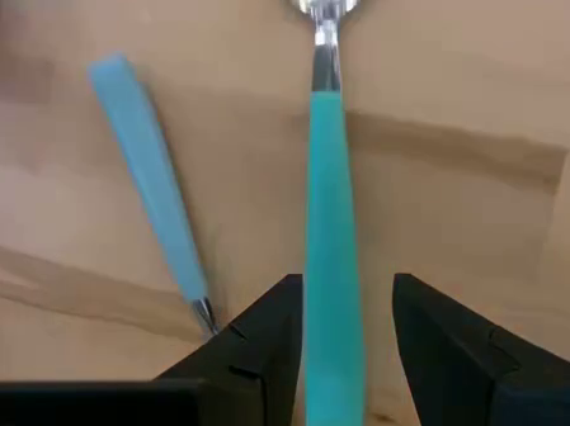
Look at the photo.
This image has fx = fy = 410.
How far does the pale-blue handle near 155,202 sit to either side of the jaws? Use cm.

Maybe 6.8cm left.

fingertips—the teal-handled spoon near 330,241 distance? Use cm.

About 2.6cm.

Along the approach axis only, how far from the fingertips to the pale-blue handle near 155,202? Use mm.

Estimated 43mm.

